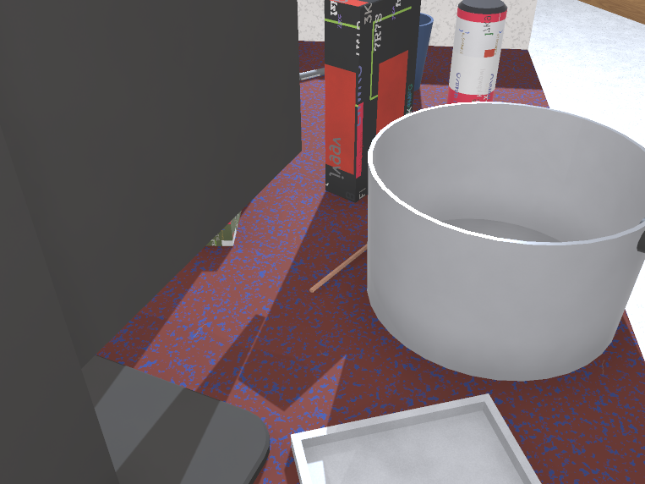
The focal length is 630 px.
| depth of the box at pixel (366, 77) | 54.2 cm |
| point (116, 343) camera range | 45.6 cm |
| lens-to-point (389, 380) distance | 42.6 cm |
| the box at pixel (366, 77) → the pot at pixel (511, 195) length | 16.4 cm |
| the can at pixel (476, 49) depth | 68.9 cm |
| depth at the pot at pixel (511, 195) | 55.6 cm |
